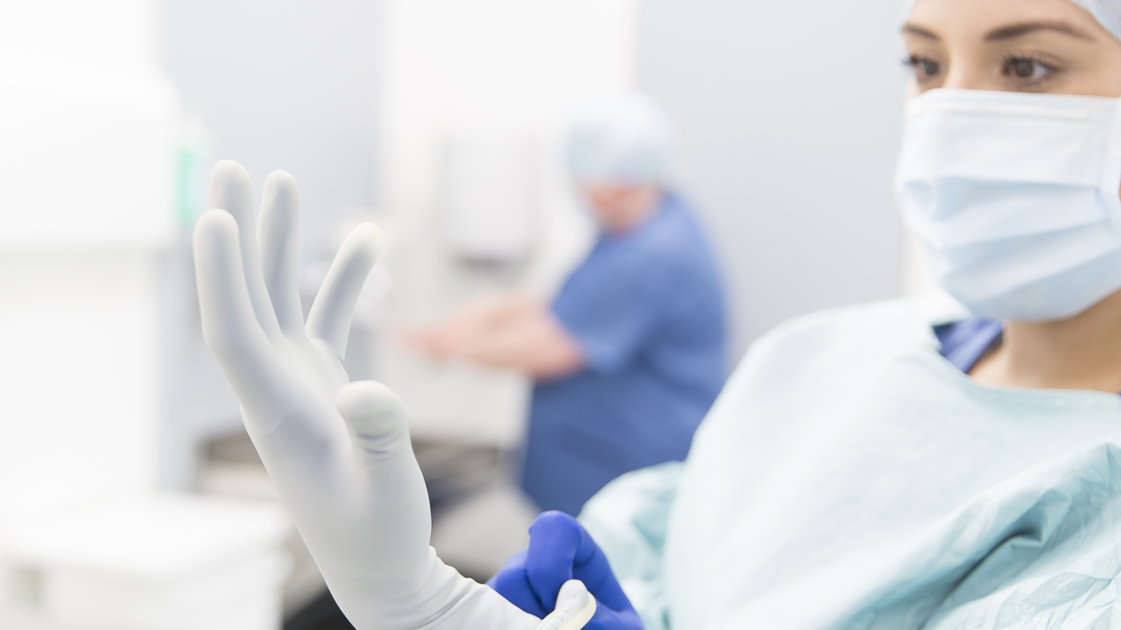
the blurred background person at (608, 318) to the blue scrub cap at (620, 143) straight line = 0.40 meters
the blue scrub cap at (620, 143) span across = 0.23 meters
